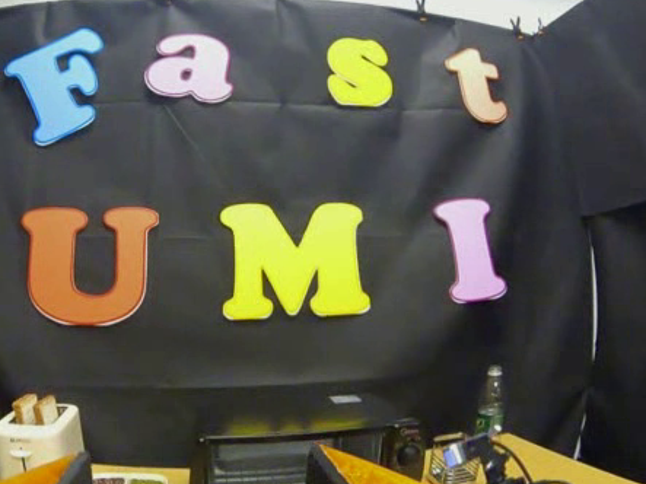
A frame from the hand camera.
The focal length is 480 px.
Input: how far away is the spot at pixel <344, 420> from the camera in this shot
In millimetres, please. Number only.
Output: 625
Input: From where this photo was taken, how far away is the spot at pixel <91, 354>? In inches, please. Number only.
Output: 34.0
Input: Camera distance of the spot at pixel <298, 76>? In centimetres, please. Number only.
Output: 116.1
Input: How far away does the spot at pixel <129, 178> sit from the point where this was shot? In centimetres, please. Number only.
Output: 97.9
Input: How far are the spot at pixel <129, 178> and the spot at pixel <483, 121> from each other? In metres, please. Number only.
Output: 0.954
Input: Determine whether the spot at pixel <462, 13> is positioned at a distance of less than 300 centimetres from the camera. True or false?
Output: true
